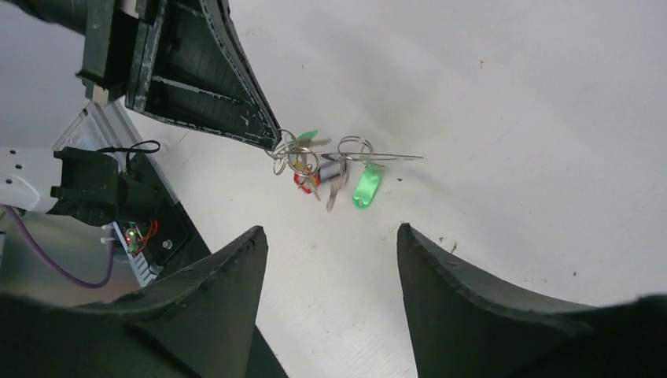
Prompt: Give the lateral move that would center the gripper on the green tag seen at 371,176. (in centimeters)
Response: 4.4 cm right, more or less.

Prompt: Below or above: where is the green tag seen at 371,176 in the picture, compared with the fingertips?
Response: The green tag seen at 371,176 appears above the fingertips in the picture.

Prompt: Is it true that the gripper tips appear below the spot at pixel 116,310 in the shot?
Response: No.

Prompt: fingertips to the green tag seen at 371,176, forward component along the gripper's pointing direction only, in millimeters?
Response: Something like 180 mm.

